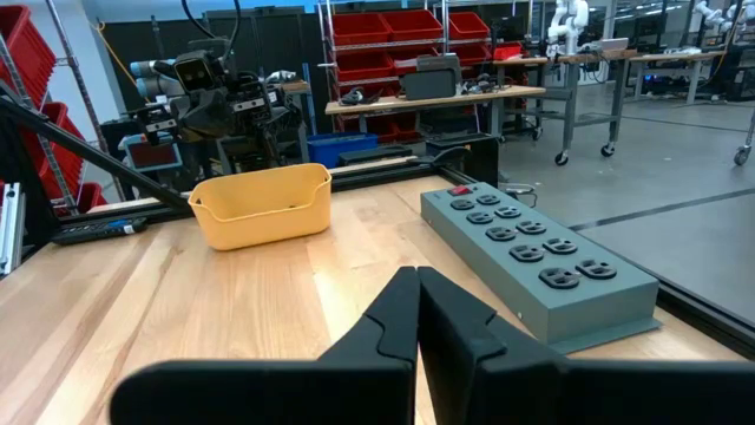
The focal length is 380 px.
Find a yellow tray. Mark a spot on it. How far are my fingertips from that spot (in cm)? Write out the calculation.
Where the fingertips would meet: pixel (417, 280), depth: about 10.9 cm
Yellow tray: pixel (263, 202), depth: about 63.1 cm
Forward = object depth - fingertip depth = 63.1 - 10.9 = 52.2 cm
Right of the fingertips: about -20.3 cm
Down from the fingertips: about -4.0 cm
Total distance = sqrt(forward^2 + right^2 + down^2) = sqrt(52.2^2 + (-20.3)^2 + (-4.0)^2) = 56.2 cm
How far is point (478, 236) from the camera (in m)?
0.43
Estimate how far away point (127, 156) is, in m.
2.25
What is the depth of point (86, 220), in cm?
67.6
